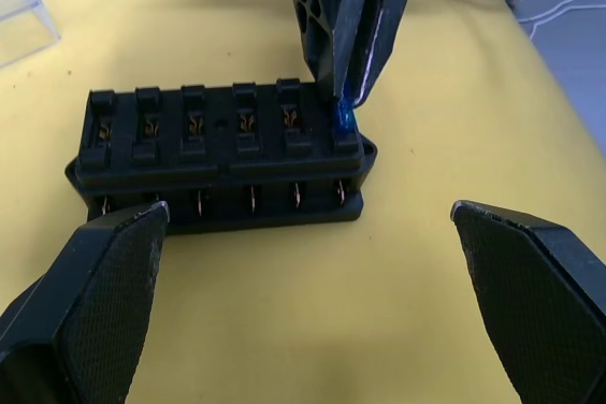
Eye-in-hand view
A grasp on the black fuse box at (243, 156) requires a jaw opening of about 0.048 m.
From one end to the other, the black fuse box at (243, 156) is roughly 0.100 m.
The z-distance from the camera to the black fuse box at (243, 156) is 0.127 m.
